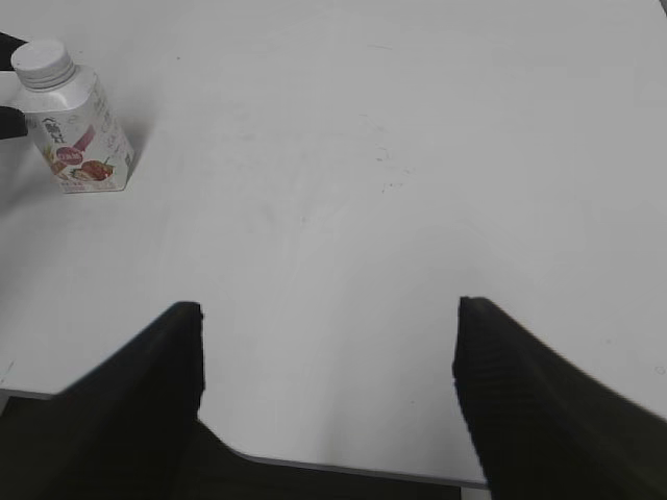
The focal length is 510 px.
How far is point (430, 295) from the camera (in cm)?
36.7
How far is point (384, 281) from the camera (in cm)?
37.5
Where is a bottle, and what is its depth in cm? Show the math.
Pixel: (76, 129)
Edge pixels: (30, 41), (105, 190)
Apparent size = √((105 − 30)² + (190 − 41)²) = 167 px
True size ≈ 12.4 cm
Distance from the camera = focal length × true size ÷ apparent size = 510 × 12.4 ÷ 167 = 37.9 cm
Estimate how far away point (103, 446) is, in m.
0.072
